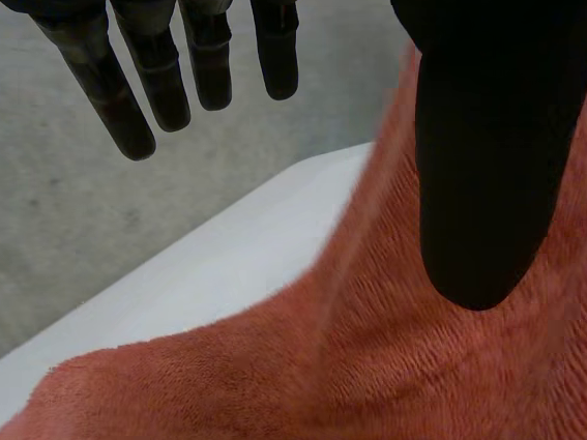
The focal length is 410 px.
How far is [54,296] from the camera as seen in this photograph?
1.758 ft

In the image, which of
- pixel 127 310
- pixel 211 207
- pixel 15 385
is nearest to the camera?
pixel 15 385

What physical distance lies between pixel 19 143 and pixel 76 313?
0.777 ft

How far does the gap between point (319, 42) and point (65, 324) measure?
0.901 meters

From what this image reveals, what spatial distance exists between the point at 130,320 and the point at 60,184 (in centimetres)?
24.7

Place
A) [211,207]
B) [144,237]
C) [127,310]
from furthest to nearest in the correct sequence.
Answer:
[211,207] → [144,237] → [127,310]

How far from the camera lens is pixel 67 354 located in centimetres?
41.7

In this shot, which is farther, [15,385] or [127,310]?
[127,310]

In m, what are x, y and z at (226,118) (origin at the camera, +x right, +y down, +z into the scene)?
(-0.134, -0.202, 0.806)

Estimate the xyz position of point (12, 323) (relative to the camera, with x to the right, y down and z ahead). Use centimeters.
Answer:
(-35.3, 13.0, 49.7)

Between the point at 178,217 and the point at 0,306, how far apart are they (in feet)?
0.948

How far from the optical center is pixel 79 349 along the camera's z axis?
1.383 ft

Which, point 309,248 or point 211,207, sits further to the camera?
point 211,207

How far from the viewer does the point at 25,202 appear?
1.713 feet

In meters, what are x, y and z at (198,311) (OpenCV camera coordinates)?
(-0.095, 0.091, 0.402)

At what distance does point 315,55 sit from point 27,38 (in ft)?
2.263

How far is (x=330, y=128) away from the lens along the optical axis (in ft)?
3.564

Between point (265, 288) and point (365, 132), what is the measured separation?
3.041ft

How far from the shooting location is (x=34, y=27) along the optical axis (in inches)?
21.77

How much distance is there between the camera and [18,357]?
463mm

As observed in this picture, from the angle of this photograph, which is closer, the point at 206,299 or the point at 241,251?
the point at 206,299

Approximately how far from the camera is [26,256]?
516 mm

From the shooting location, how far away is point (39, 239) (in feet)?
1.739
